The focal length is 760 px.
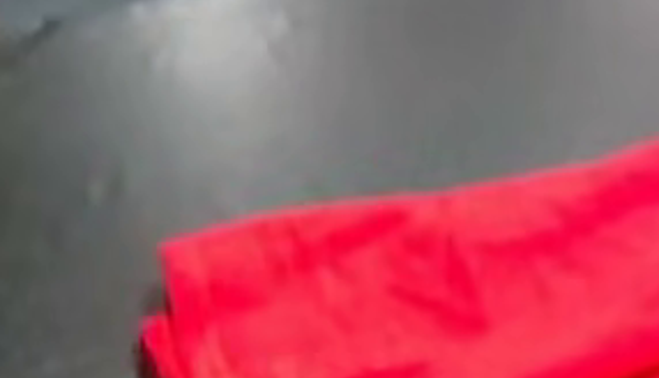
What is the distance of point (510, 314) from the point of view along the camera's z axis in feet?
0.947

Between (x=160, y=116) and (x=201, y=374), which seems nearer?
(x=201, y=374)

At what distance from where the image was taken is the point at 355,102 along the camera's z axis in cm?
44.9

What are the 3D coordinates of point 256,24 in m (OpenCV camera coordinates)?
(-0.052, -0.112, 0.533)

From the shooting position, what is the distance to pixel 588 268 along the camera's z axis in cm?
30.9

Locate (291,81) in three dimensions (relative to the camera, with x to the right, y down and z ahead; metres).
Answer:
(-0.024, -0.064, 0.468)

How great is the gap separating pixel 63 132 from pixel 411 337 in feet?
0.821

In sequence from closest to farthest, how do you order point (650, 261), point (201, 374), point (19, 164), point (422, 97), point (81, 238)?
point (201, 374), point (650, 261), point (81, 238), point (19, 164), point (422, 97)

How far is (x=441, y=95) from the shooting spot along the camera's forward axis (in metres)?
0.452

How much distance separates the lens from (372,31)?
1.711ft

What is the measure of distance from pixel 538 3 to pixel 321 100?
0.611 feet

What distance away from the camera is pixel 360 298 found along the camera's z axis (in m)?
0.298

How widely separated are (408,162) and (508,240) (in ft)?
0.308

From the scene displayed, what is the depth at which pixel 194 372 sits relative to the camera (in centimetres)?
26.7

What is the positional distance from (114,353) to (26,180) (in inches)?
5.59

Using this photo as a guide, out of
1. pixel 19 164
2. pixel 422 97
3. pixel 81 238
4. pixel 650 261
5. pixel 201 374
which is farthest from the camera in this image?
pixel 422 97

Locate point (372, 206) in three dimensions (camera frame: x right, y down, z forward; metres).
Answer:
(0.018, 0.008, 0.336)

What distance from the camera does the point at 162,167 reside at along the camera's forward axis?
39.8cm

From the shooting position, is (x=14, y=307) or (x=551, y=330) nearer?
(x=551, y=330)

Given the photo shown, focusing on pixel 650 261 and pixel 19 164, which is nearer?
pixel 650 261

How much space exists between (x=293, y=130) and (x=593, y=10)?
23.7 cm

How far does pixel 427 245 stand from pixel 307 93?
0.557 feet

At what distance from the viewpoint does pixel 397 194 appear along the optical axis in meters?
0.377
